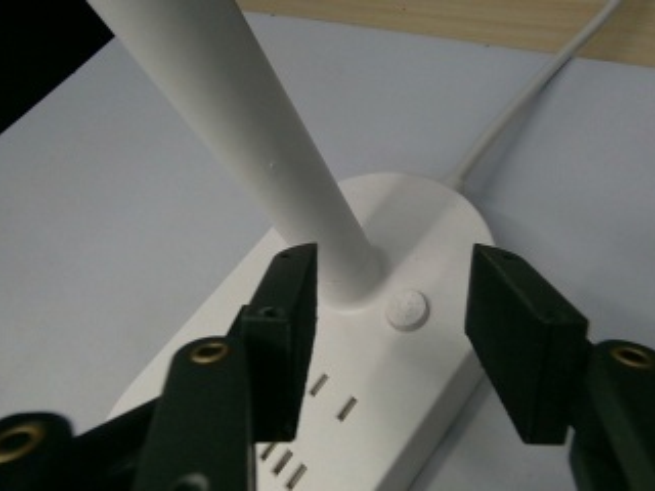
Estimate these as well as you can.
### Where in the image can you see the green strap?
I can't spot any green strap.

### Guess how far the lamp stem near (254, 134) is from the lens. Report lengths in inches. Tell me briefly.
3.9 in or so.

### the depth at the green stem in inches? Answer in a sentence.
I can't tell, because I don't see any green stem.

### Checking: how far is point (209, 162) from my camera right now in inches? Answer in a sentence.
Point (209, 162) sits about 11.4 in away.

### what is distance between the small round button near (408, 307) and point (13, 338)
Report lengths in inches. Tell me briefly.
Close to 9.9 in.

